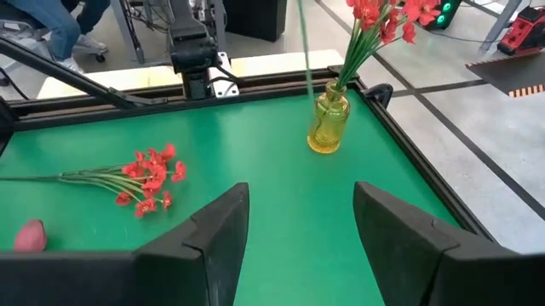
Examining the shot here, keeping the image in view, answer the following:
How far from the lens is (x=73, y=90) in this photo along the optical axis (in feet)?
2.06

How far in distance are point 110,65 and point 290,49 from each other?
1.45m

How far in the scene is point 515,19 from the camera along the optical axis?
251.1cm

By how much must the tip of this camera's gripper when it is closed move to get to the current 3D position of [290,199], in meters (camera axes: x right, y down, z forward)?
(0.022, 0.060, 0.347)

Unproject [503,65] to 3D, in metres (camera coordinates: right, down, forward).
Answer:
(2.114, -0.786, 2.495)

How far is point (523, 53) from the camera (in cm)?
262.3

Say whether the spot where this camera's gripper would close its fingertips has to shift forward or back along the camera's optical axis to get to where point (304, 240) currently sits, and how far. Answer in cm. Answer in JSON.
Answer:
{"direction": "forward", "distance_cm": 30.0}

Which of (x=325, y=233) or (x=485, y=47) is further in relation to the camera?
(x=485, y=47)

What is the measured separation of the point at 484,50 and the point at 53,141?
345.9 cm

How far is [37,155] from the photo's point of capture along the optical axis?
50.0 centimetres

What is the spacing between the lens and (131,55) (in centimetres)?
180.8

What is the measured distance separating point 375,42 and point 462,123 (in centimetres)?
196.0

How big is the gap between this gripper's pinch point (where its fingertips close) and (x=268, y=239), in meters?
0.32

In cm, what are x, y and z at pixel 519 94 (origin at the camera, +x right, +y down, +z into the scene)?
(197.9, -45.1, 218.4)

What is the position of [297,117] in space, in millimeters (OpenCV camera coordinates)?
(57, -73, 600)

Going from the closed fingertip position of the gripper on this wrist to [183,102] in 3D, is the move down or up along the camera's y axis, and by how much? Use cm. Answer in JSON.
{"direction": "up", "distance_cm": 12.3}

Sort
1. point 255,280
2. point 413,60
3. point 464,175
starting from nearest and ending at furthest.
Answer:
point 255,280, point 464,175, point 413,60

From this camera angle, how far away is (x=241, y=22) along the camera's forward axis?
2457 mm

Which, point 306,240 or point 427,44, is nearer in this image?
point 306,240

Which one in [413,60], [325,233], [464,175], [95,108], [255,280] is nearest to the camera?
[255,280]

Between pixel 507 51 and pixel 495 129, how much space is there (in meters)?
1.31

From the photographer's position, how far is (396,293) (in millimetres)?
77

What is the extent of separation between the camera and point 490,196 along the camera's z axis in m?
1.49

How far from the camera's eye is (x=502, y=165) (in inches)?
65.27

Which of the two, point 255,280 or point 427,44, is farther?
point 427,44

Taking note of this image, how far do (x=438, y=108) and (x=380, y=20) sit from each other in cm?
201.6

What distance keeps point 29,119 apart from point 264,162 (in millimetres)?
472
